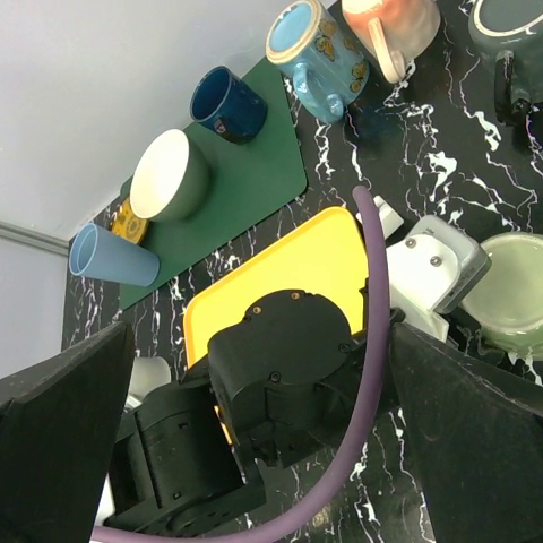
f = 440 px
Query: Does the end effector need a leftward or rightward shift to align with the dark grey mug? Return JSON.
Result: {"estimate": "right"}
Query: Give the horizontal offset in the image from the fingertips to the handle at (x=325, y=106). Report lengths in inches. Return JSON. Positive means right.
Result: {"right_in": 2.9}
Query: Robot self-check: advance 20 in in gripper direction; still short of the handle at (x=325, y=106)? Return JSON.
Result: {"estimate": false}
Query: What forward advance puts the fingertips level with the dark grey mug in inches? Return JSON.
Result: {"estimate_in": 11.5}
